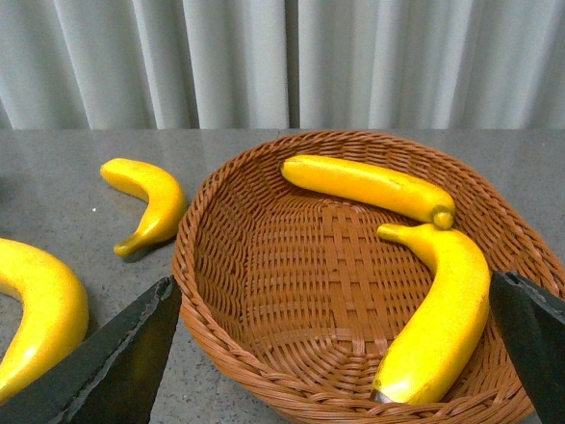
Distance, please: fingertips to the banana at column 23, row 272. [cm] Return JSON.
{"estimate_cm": 28.8}
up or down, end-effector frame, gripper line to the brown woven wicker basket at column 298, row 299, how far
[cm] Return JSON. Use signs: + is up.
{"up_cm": -14.5}
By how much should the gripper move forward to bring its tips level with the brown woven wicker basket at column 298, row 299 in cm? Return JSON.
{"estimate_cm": 14.0}
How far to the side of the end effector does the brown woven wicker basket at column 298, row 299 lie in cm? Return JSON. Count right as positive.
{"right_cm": -0.3}
